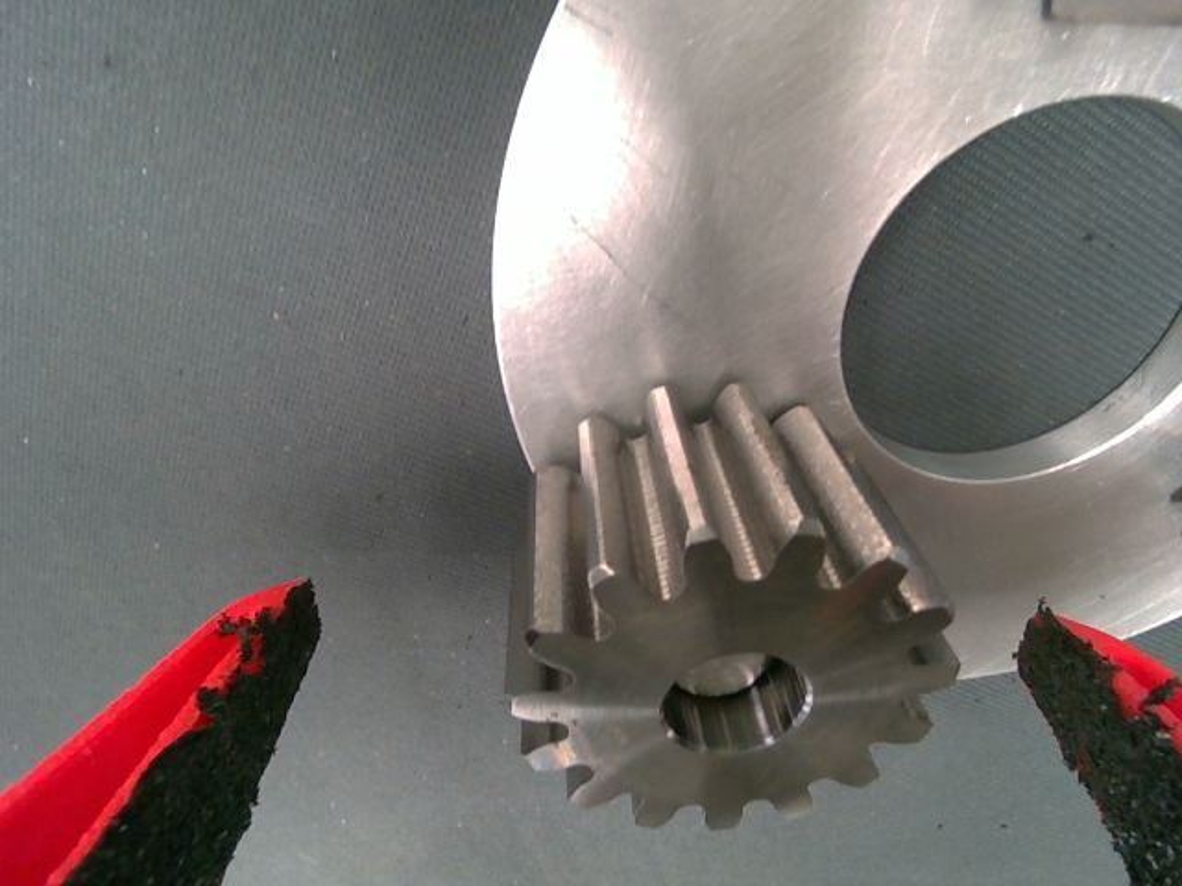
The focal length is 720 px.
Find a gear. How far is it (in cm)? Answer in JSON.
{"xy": [728, 622], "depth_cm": 7.3}
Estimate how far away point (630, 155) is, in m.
0.080
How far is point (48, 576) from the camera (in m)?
0.117
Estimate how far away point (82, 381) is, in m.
0.098
